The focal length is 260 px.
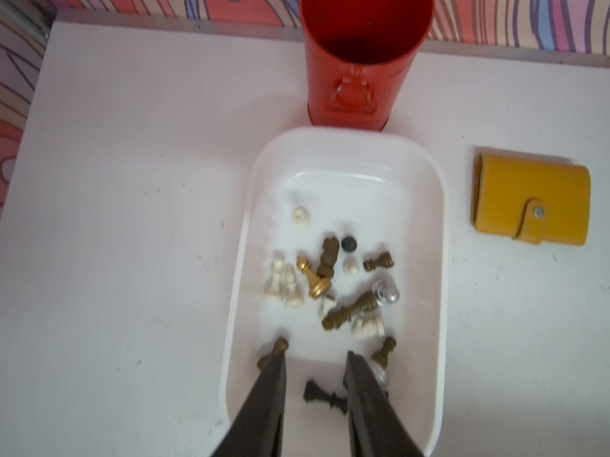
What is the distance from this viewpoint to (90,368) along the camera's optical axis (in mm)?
267

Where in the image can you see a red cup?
(362,59)

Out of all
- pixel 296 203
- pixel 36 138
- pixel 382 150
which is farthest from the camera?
pixel 36 138

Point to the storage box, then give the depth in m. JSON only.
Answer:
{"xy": [341, 185], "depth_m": 0.268}

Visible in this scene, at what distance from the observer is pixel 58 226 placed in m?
0.289

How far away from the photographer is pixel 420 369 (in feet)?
0.713

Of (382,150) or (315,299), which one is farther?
(315,299)

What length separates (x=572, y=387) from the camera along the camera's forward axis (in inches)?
9.31

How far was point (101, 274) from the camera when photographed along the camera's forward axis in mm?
279

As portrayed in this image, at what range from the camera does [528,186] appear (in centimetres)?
24.5

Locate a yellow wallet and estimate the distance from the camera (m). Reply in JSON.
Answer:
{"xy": [530, 198], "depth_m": 0.244}

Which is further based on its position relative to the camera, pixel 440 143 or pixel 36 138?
pixel 36 138

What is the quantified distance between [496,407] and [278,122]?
348 mm

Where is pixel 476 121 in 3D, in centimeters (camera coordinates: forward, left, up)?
(27.5, -19.0, 11.1)

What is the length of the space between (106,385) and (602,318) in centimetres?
49.6

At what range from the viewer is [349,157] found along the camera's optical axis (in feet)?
0.793

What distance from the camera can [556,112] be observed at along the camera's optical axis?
0.270m

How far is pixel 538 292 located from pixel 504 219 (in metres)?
0.078

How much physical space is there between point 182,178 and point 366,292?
0.747 ft

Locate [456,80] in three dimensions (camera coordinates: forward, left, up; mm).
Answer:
(282, -173, 157)
